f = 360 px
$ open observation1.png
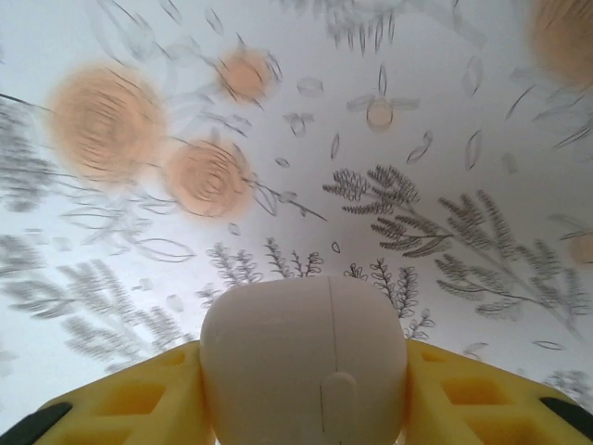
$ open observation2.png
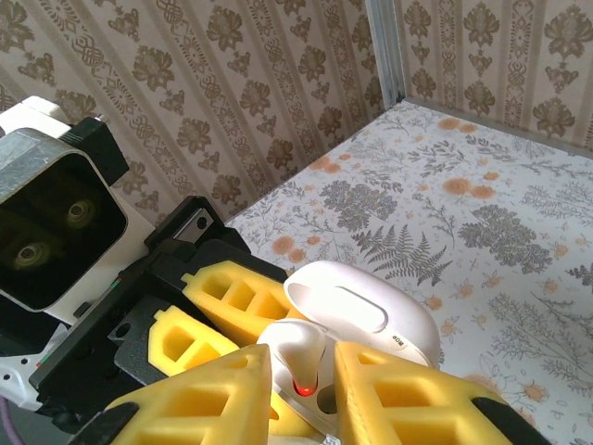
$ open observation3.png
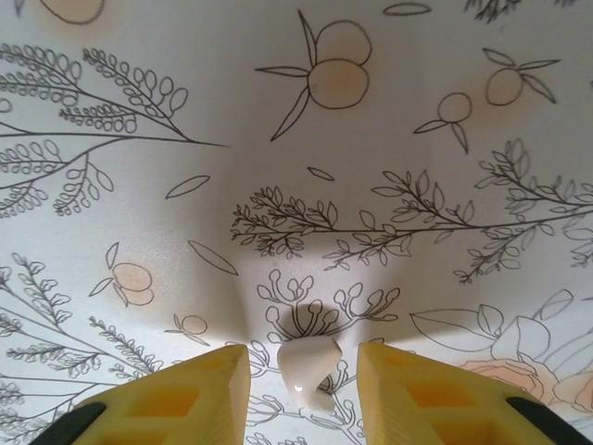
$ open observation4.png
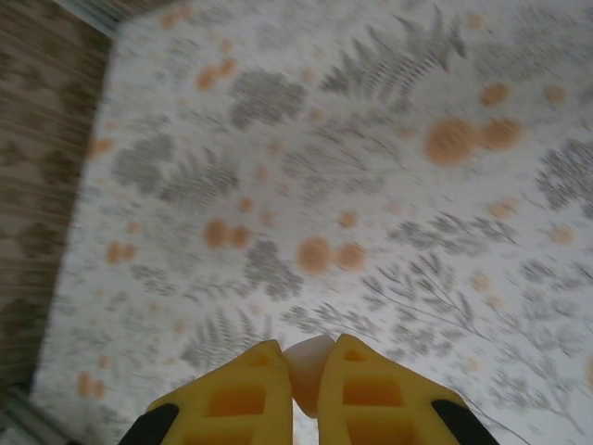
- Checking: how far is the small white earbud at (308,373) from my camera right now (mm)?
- 80 millimeters
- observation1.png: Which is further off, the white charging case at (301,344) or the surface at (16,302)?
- the surface at (16,302)
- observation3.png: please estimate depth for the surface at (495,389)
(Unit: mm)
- 65 millimeters
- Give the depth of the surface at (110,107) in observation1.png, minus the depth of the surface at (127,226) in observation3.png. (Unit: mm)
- 46 millimeters
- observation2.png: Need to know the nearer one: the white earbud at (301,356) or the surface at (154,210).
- the white earbud at (301,356)
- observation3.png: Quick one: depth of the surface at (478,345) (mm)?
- 98 millimeters
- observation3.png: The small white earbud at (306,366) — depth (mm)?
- 95 millimeters
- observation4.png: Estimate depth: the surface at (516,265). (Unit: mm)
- 289 millimeters
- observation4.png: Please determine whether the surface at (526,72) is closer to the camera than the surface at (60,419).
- yes
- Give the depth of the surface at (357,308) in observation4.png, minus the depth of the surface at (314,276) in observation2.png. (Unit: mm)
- 250 millimeters
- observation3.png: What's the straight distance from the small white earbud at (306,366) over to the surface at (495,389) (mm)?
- 46 millimeters
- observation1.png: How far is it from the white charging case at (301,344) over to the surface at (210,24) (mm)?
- 111 millimeters
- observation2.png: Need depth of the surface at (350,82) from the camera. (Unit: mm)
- 812 millimeters
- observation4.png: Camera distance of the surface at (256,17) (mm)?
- 504 millimeters
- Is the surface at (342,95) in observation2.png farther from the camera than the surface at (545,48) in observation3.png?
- yes
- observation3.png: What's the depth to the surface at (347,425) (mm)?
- 117 millimeters
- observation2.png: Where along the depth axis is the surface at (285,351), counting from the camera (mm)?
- 93 millimeters
